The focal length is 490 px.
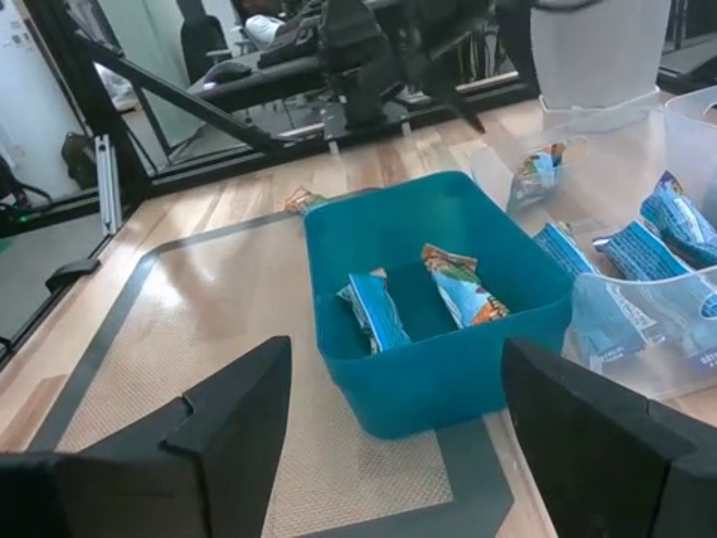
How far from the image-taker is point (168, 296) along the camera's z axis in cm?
46.7

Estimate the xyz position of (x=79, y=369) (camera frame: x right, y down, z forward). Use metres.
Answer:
(-0.228, 0.082, 0.391)

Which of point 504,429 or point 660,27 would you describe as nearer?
point 504,429

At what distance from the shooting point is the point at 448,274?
0.331 metres

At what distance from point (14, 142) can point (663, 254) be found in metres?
3.306

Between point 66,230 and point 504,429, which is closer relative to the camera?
point 504,429

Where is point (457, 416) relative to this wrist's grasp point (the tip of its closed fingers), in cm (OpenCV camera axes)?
(4.3, 5.8, 14.6)

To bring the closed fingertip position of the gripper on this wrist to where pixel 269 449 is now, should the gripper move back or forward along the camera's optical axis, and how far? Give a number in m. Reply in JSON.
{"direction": "back", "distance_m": 0.022}

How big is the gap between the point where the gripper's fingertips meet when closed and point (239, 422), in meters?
0.047

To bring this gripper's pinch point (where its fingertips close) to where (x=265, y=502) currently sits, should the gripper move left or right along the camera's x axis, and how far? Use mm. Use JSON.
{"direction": "left", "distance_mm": 26}

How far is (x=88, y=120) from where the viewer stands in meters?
0.668

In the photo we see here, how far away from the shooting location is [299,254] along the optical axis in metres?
0.473

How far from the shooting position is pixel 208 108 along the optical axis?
716 millimetres

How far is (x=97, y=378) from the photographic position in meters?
0.377

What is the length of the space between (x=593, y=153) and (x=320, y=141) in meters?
0.371

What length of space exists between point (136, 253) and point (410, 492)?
46.8cm

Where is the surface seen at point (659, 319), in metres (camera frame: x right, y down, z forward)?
(0.135, 0.022, 0.219)

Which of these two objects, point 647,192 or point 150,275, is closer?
point 647,192

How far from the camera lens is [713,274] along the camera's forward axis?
0.205 metres

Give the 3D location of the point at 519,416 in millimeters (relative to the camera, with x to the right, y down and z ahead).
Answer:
(32, 30, 98)

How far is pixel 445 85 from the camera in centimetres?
41.1

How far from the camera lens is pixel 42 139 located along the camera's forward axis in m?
2.875

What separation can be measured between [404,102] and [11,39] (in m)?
3.011

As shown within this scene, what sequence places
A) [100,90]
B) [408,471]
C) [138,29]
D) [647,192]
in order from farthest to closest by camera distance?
[138,29], [100,90], [647,192], [408,471]

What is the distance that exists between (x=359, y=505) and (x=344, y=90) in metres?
0.578

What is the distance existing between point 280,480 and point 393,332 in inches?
4.40

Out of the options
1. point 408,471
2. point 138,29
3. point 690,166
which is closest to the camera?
point 408,471
